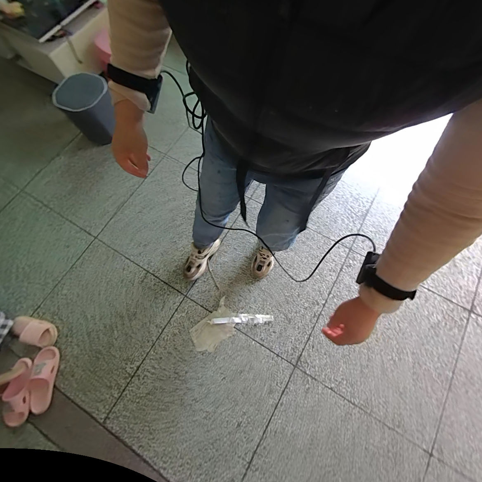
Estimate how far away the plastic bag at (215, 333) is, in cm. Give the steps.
Opposite edges: (195, 349), (232, 312)
Real span across the view ≈ 24.4 cm
Span in pixels = √((232 - 195)² + (349 - 312)²) = 52 px
Focal length ≈ 230 px
Distance from the camera = focal length × real span / span in pixels = 230 × 24.4 / 52 = 107.9 cm
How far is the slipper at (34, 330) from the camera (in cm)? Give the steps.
Opposite edges: (11, 326), (57, 338)
Real span across the view ≈ 21.6 cm
Span in pixels = √((57 - 11)² + (338 - 326)²) = 48 px
Distance from the camera = focal length × real span / span in pixels = 230 × 21.6 / 48 = 103.5 cm
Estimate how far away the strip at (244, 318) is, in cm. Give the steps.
Opposite edges: (207, 320), (273, 320)
Real span across the view ≈ 30.8 cm
Span in pixels = 273 - 207 = 66 px
Distance from the camera = focal length × real span / span in pixels = 230 × 30.8 / 66 = 107.3 cm
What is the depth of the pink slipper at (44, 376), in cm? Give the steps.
Opposite edges: (49, 346), (35, 415)
Real span across the view ≈ 30.5 cm
Span in pixels = √((49 - 35)² + (415 - 346)²) = 70 px
Distance from the camera = focal length × real span / span in pixels = 230 × 30.5 / 70 = 100.2 cm
